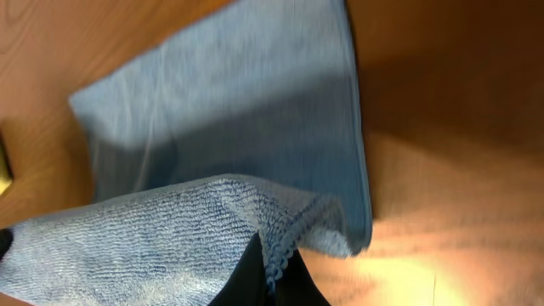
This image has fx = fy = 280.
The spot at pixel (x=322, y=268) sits 0.16 metres from the camera.
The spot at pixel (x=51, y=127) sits 0.36 metres from the camera.
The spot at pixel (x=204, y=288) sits 0.15 metres from the camera.
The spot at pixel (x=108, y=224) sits 0.17 metres from the camera.
